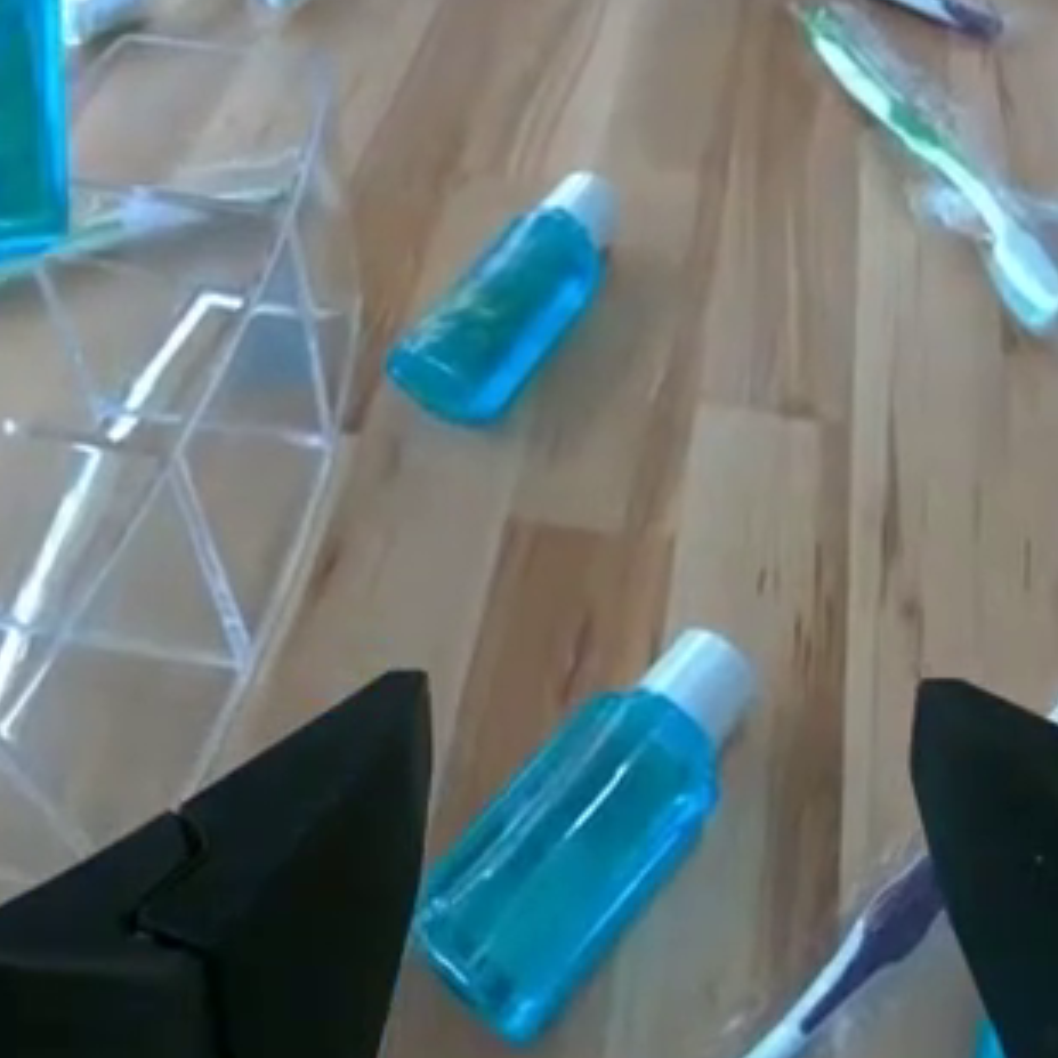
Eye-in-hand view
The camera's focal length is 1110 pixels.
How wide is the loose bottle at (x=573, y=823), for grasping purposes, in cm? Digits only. 3.7
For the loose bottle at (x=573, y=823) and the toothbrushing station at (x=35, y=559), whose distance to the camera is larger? toothbrushing station
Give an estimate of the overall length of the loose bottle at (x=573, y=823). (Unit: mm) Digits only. 96
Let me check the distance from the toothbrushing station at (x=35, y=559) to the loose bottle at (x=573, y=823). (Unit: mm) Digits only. 156
